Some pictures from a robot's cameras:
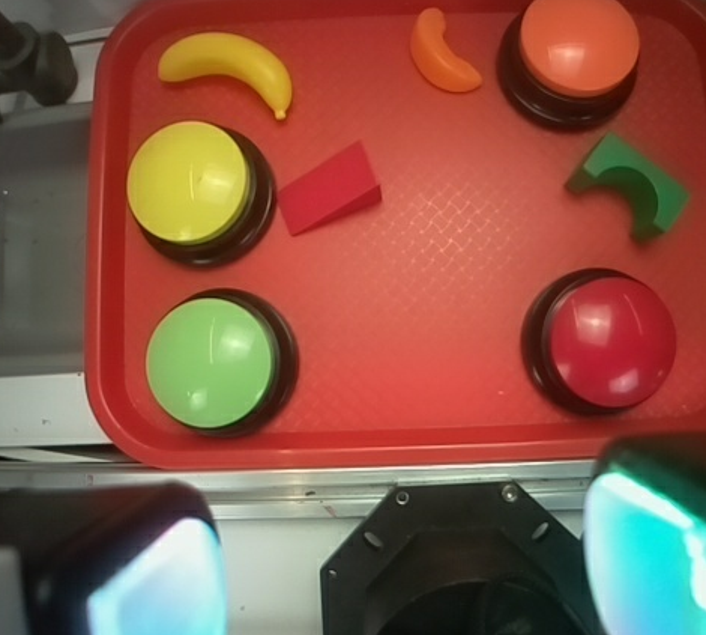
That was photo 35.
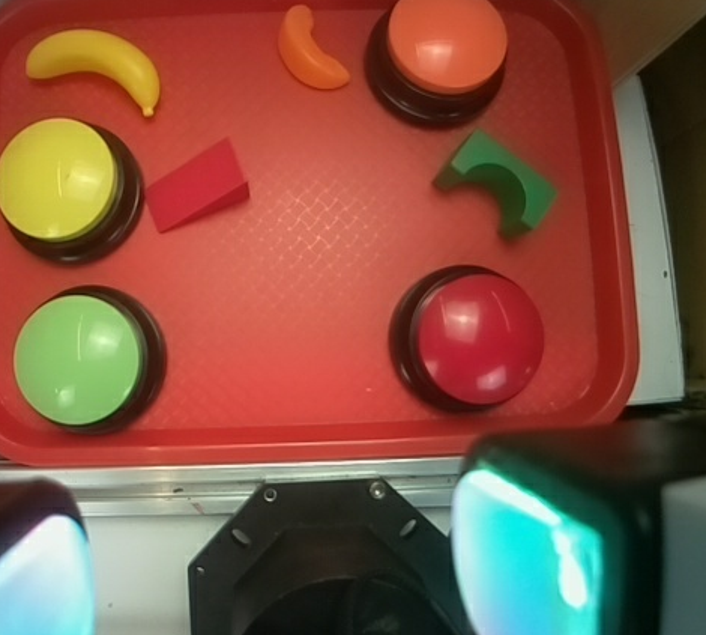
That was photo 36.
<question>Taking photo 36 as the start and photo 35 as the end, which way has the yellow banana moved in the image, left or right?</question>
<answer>right</answer>
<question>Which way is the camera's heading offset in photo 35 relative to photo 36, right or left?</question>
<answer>left</answer>
